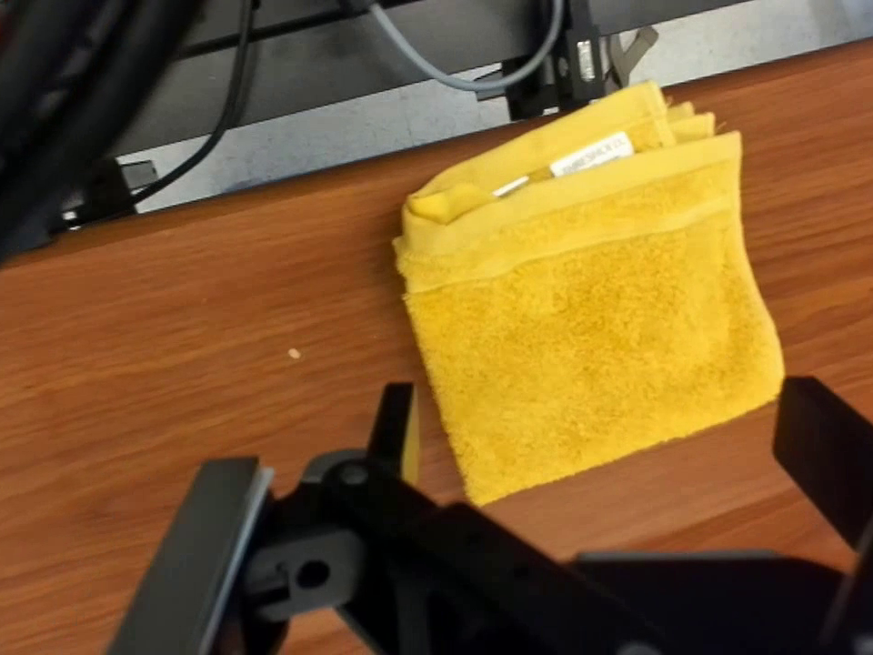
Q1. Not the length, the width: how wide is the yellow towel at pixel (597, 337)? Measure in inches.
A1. about 7.2 in

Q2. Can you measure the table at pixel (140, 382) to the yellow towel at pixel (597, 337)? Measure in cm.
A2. about 22.5 cm

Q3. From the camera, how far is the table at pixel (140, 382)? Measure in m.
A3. about 0.318 m

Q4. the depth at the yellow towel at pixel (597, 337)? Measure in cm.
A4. about 34.6 cm

